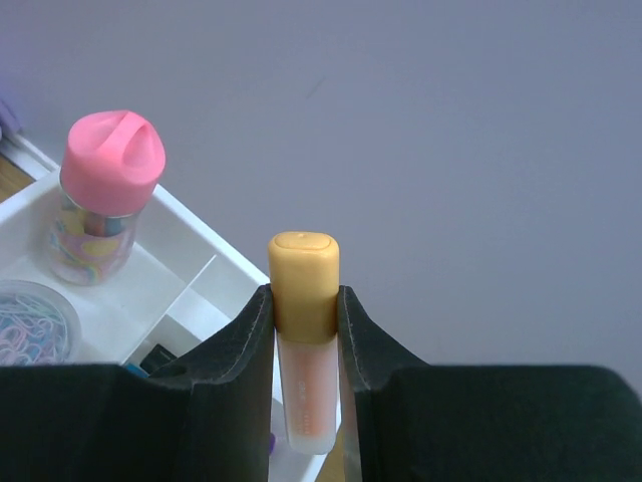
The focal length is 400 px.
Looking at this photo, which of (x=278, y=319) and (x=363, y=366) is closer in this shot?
(x=363, y=366)

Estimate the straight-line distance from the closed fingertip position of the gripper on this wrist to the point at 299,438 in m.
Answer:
0.06

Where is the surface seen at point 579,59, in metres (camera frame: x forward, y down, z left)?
(0.223, -0.105, -0.147)

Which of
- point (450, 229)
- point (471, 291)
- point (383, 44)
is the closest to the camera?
point (383, 44)

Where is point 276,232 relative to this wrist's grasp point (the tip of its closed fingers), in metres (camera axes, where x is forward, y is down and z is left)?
(0.264, -0.031, 0.044)

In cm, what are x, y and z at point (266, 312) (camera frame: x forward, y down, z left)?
(11.5, 2.0, 1.7)

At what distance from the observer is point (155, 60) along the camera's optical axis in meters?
0.33

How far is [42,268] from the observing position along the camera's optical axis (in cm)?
25.2

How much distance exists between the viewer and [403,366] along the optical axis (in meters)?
0.08

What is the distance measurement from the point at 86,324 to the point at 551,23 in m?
0.33

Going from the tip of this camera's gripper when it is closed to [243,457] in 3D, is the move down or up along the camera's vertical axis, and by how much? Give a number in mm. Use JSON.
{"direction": "down", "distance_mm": 25}

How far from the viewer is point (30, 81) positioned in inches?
15.94

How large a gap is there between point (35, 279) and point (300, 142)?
0.21m

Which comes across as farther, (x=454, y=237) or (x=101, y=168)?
(x=454, y=237)

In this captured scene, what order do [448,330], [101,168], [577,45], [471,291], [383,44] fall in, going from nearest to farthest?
1. [101,168]
2. [577,45]
3. [383,44]
4. [471,291]
5. [448,330]

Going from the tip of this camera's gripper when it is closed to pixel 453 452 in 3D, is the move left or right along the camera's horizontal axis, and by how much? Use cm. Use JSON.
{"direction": "right", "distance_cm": 1.6}

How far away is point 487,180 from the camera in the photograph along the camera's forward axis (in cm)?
29.2

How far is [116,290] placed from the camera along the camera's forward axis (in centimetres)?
27.4

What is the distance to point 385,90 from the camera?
277 millimetres

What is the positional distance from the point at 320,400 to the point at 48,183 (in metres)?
0.19

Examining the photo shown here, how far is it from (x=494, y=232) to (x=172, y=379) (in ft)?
0.99

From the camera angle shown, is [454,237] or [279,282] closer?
[279,282]

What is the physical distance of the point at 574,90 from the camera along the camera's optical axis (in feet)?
0.77

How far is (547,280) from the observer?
0.33 metres

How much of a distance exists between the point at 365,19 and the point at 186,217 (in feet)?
0.57

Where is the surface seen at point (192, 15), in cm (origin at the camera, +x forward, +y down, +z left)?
(29.4, -17.2, 9.9)

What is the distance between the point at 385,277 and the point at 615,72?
24.3 cm
